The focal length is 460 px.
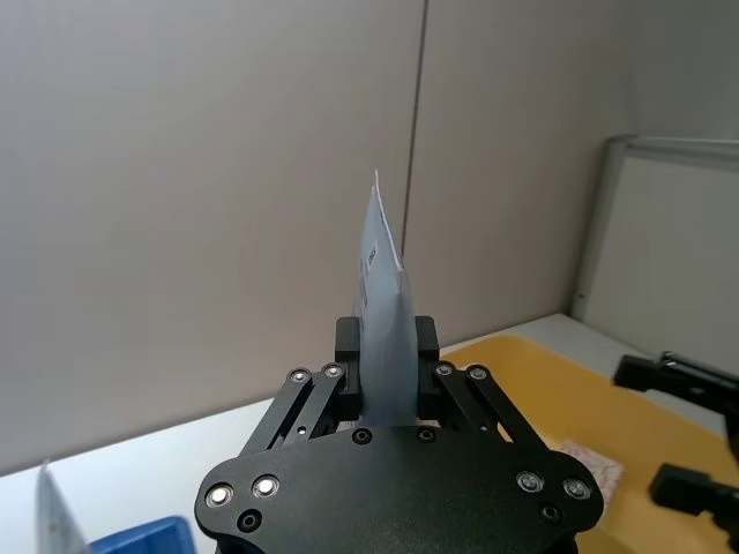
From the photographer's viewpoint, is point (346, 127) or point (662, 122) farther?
point (662, 122)

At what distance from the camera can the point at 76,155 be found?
40.4 centimetres

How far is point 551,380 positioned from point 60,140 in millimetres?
569

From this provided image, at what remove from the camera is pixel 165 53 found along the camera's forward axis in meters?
0.41

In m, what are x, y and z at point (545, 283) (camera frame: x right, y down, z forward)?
(0.345, 0.002, 0.894)

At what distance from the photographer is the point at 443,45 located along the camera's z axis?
56.9cm

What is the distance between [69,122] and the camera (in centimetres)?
39.4

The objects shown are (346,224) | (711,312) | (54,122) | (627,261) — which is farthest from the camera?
(627,261)

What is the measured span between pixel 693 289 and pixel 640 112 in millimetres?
347

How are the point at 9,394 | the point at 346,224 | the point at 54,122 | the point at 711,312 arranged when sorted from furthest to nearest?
the point at 711,312 > the point at 346,224 > the point at 9,394 > the point at 54,122

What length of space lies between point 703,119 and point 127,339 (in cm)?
113.5

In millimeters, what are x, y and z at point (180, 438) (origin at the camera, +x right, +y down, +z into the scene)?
(-237, 195, 566)

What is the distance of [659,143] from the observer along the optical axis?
2.404 ft

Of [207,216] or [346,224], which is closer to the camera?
[207,216]

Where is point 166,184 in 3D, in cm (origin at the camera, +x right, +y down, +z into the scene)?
(-20.4, -9.9, 45.6)

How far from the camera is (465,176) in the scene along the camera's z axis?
67.2 centimetres

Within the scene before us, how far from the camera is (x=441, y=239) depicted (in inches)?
27.50

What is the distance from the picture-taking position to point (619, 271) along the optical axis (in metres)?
0.82

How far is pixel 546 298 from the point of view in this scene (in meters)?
0.92

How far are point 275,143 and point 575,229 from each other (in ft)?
2.04

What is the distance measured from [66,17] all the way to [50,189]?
143mm

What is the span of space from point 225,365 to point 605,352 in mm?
658

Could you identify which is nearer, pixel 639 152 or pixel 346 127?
pixel 346 127
